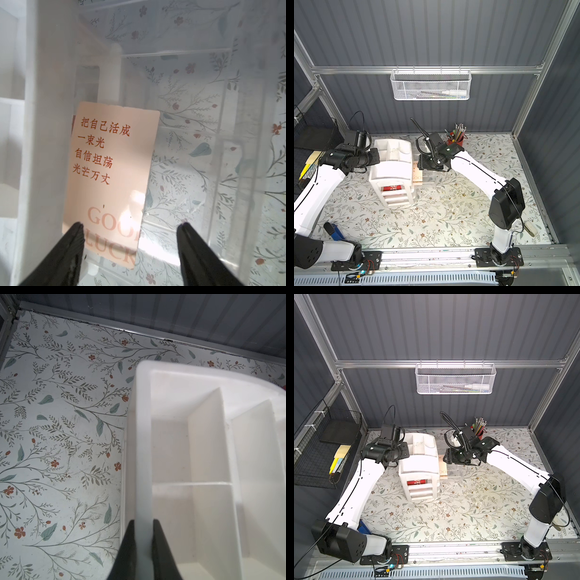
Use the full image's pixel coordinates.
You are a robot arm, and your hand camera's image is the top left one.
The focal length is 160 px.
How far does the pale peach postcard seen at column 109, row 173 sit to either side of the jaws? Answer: left by 0.024 m
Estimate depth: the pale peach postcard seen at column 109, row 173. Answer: 0.155 m
